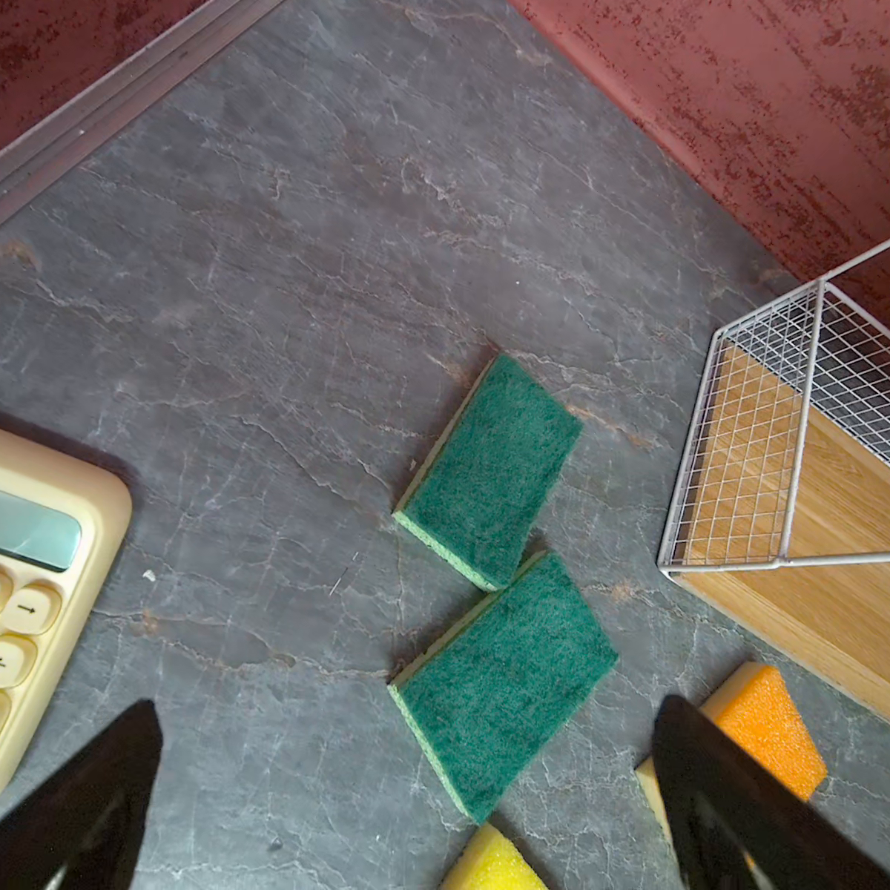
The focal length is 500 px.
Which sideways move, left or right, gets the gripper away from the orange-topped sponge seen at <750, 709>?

Left

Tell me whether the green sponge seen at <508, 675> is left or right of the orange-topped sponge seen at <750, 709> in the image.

Left

